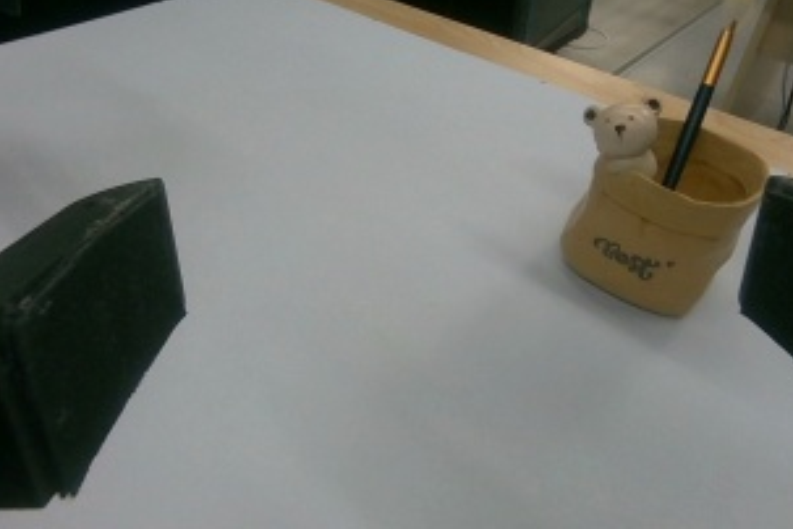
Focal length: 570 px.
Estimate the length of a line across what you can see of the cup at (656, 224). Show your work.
True size ≈ 9.8 cm
Opposite edges: (620, 297), (704, 129)
Apparent size = √((704 - 620)² + (297 - 129)²) = 188 px
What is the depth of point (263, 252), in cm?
32.4
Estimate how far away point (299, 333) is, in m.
0.281
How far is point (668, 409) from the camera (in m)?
0.252
